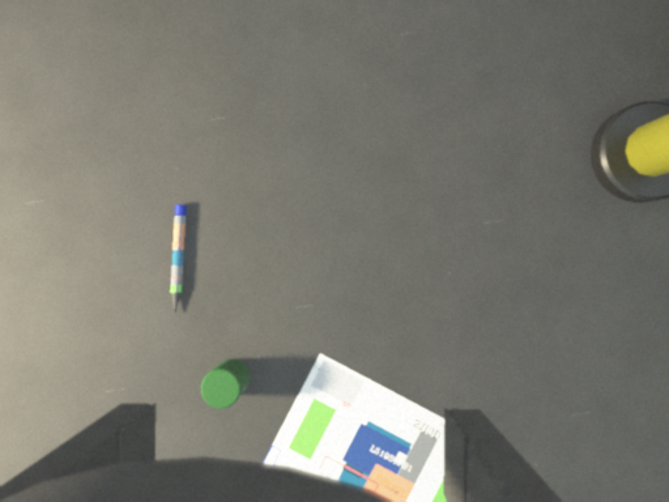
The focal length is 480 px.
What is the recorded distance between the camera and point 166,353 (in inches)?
17.89

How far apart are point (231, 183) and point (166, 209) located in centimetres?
6.7

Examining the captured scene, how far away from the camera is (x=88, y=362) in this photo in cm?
45.6

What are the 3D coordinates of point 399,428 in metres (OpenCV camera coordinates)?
(0.061, 0.166, 0.449)

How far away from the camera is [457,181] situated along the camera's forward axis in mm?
452

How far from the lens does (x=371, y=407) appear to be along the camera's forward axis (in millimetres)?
449

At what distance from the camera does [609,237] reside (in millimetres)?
448

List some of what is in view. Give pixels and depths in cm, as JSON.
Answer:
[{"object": "pen", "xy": [178, 254], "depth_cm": 44.6}, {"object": "cylinder", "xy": [225, 383], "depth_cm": 40.9}]

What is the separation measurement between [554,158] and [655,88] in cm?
11.5

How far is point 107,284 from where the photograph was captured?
1.498 feet

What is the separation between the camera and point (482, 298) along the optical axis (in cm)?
45.0

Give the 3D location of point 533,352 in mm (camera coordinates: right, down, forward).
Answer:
(186, 95, 448)

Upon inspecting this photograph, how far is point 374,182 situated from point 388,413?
0.218 metres

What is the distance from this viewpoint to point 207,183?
45.7cm

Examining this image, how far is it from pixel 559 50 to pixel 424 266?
24.1 centimetres
